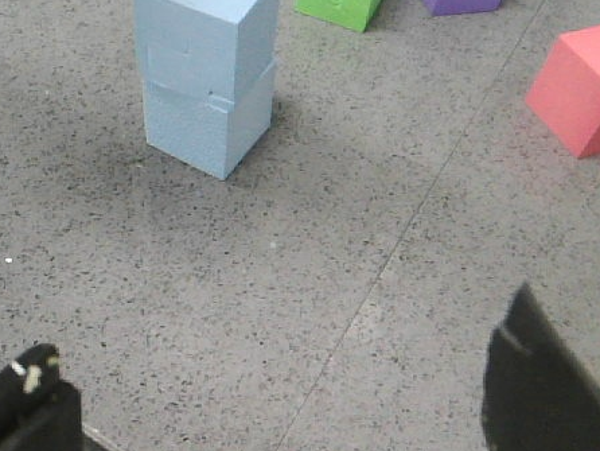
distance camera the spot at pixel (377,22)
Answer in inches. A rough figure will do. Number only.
21
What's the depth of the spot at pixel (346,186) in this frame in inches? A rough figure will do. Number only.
17
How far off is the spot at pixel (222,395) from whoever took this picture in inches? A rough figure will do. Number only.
13
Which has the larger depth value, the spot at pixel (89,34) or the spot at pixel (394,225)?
spot at pixel (89,34)
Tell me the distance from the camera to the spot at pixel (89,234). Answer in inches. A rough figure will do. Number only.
15
